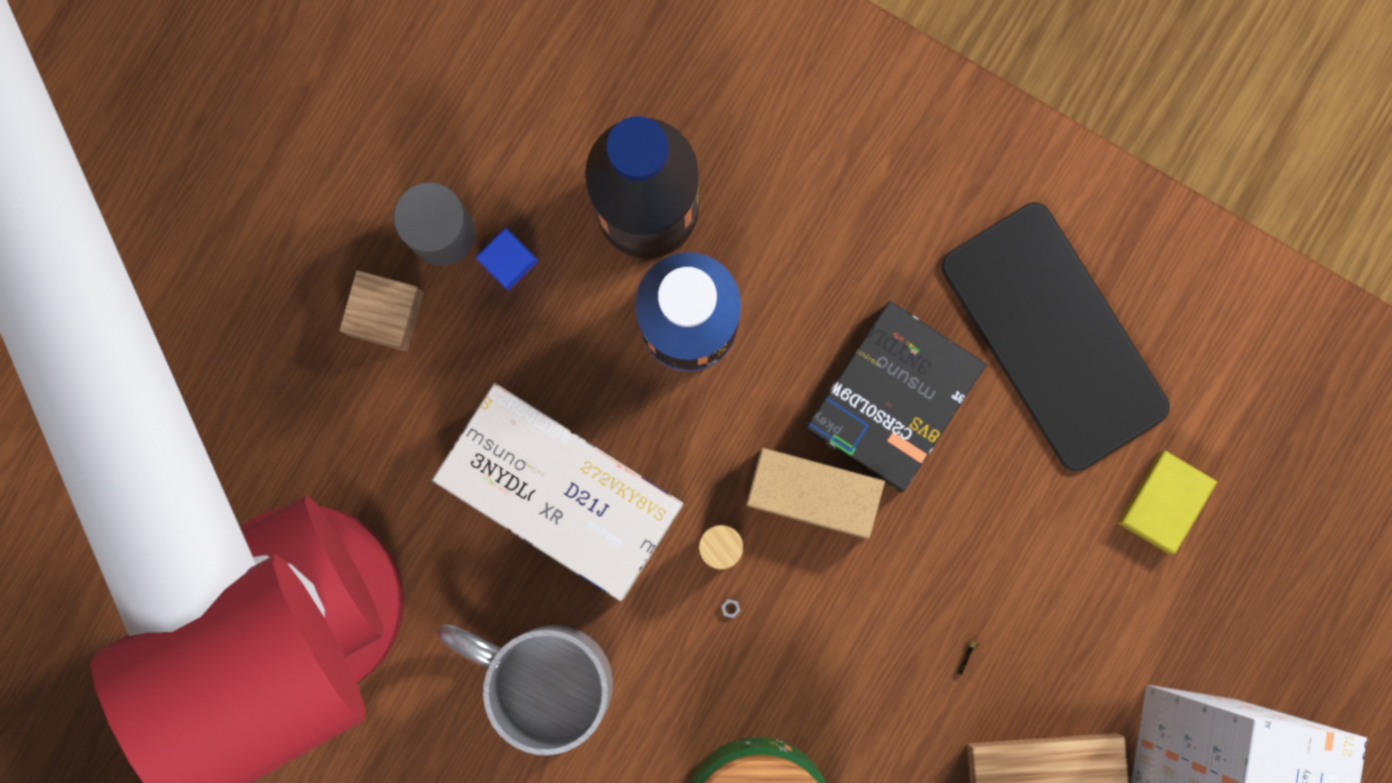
> Has the bottle seen at (688, 311) got more than 0.8 meters of space between it and the camera? Answer yes or no.
Yes.
> Would you say the box seen at (558, 492) lies more than 0.7 meters from where the camera is? Answer yes or no.
Yes.
> depth from camera for the spot at pixel (1197, 360)
~1.48 meters.
> Along the viewing direction, how far away is the phone seen at (1055, 337)?
~1.47 meters.
> Depth to the spot at pixel (613, 770), please.
~1.47 meters.
